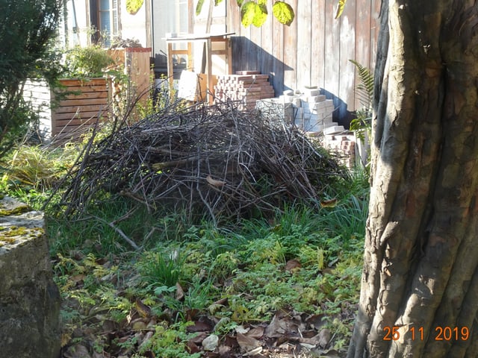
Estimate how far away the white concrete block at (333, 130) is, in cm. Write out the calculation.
Endpoints: (322, 131), (344, 127)
Actual span ~ 34.3 cm
Apparent span = sqrt((344 - 322)**2 + (131 - 127)**2) = 22 px
Focal length ~ 600 px
Distance from the camera = focal length * actual span / apparent span = 600 * 34.3 / 22 = 935.5 cm
